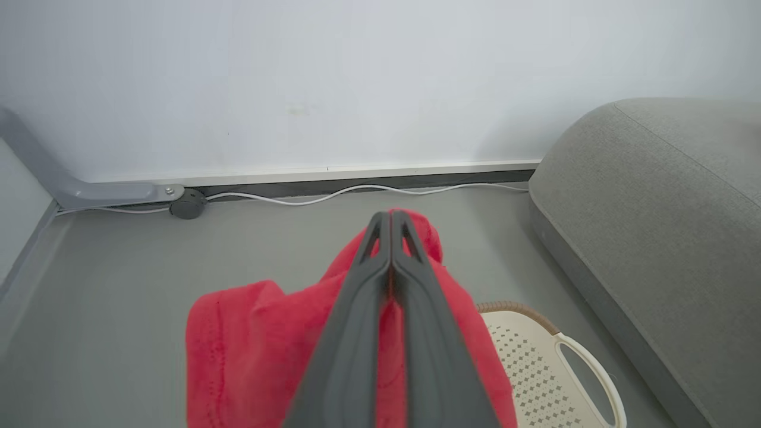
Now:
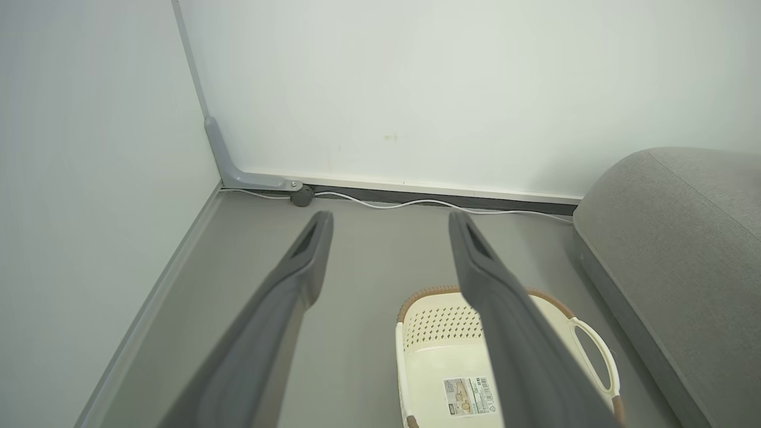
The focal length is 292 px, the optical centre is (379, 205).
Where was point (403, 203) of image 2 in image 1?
[331, 194]
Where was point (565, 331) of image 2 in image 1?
[548, 353]
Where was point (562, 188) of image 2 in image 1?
[514, 153]
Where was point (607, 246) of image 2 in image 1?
[575, 223]
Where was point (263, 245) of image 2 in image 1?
[133, 287]
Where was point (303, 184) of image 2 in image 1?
[185, 188]
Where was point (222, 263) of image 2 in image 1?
[70, 328]
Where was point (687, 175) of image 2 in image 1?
[669, 133]
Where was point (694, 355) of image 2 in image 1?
[691, 351]
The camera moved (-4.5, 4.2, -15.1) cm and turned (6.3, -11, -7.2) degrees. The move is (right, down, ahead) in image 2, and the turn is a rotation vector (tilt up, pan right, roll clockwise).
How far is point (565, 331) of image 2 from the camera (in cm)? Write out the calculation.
Same point in image 1: (548, 353)
Lens distortion: small
Without the rotation = (548, 353) rotated by (-6.3, 11, 7.2) degrees = (623, 452)
Shift in y = 452 - 331 = 121 px
Pixels from centre = 452 - 205 = 247 px
Depth = (focal length * move down - pixels from centre * move ahead) / shift = (292 * 4.2 - 247 * (-15.1)) / 121 = (1226.4 - (-3729.7)) / 121 = 4956.1 / 121 = 41.0 cm
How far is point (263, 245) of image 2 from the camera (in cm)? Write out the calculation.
Same point in image 1: (133, 287)
Lens distortion: too large to triangulate
Estimated depth: about 60.2 cm
